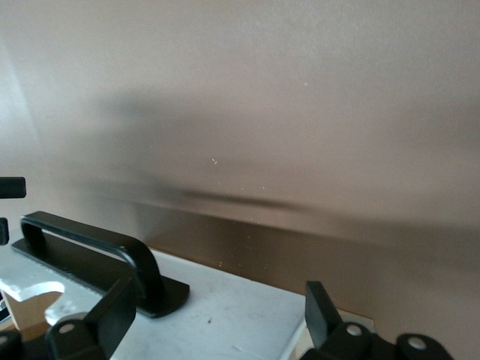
what's the in-plane offset to the handle at pixel x=130, y=249 from the tool tip's line
Report lengths in mm. No need to be exact.
=> left: 54, then up: 19
Report the depth value at the handle at pixel x=130, y=249. Report lengths in mm. No need to be exact. Just the number.
=> 169
